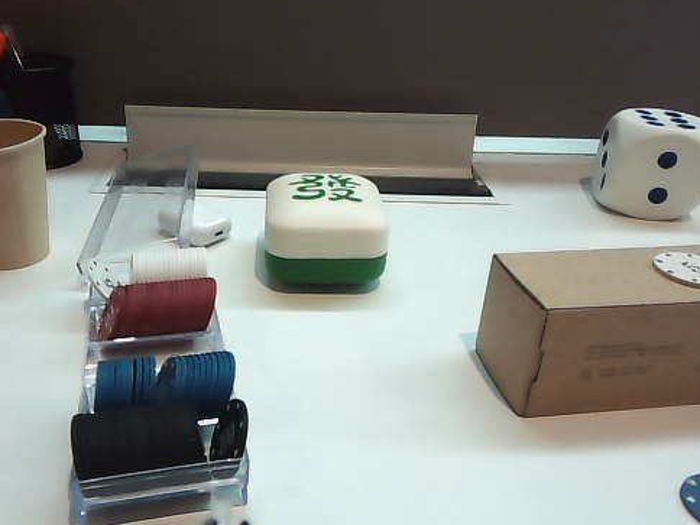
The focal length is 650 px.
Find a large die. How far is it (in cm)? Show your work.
Location: (657, 154)
Edges: (646, 219), (665, 111)
Apparent span = √((665 - 646)² + (219 - 111)²) = 110 px
Physical span ≈ 10.0 cm
Distance from the camera = focal length · physical span / apparent span = 650 · 10.0 / 110 = 59.1 cm
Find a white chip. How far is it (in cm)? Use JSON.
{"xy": [696, 269], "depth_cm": 35.8}
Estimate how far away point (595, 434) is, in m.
0.342
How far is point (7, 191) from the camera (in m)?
0.449
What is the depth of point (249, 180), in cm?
66.7
